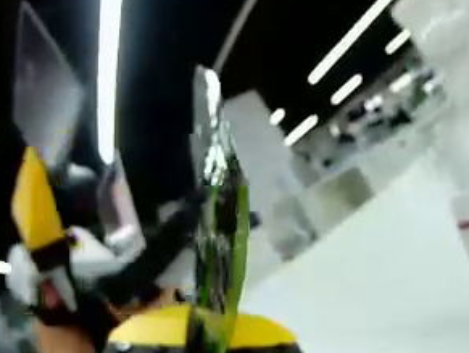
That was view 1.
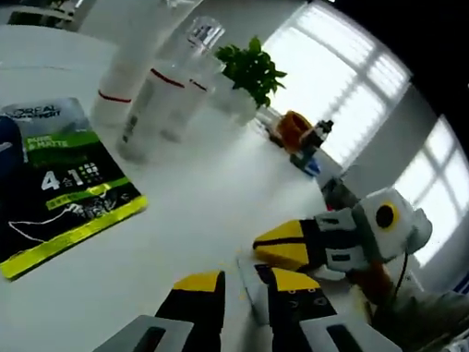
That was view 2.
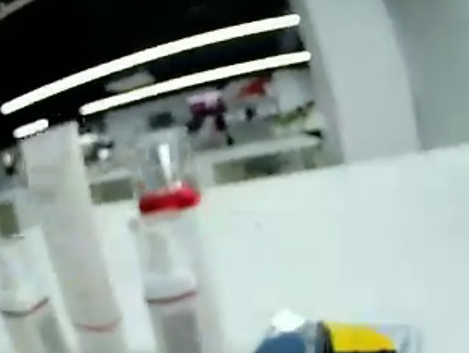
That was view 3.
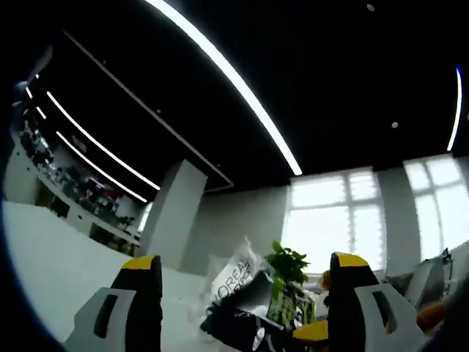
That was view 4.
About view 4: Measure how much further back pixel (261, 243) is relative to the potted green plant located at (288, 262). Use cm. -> 168.1cm
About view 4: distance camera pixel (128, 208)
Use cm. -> 389.4cm
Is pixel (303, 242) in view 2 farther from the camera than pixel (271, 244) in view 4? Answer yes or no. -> No
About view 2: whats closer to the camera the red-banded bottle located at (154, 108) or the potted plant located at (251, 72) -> The red-banded bottle
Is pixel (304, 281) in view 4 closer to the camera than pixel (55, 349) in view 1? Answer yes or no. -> No
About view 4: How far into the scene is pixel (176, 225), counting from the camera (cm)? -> 261.7cm
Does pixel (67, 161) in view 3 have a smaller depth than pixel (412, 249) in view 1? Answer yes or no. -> Yes
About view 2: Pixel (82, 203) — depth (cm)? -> 9.4cm
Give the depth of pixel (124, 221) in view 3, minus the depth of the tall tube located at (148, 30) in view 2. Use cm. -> 58.9cm
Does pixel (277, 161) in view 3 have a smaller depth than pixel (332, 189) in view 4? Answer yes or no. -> No
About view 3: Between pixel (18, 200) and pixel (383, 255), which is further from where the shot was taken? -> Pixel (18, 200)
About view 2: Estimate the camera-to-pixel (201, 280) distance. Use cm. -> 8.5cm
